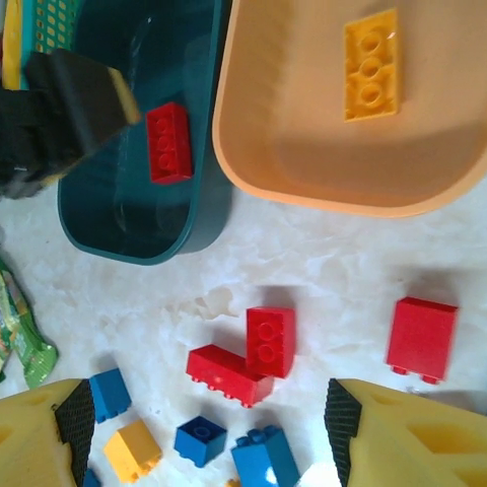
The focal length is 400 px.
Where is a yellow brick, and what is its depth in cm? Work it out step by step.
Pixel: (132, 450)
Endpoints: (112, 464), (153, 439)
Apparent span = √((153 - 112)² + (464 - 439)²) = 48 px
Real span ≈ 4.4 cm
Distance = focal length × real span / apparent span = 400 × 4.4 / 48 = 36.7 cm
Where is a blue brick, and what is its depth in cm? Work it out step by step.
Pixel: (263, 457)
Endpoints: (237, 469), (291, 452)
Apparent span = √((291 - 237)² + (469 - 452)²) = 57 px
Real span ≈ 4.2 cm
Distance = focal length × real span / apparent span = 400 × 4.2 / 57 = 29.5 cm
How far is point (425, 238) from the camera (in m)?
0.251
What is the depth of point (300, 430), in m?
0.298
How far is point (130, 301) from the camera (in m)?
0.406
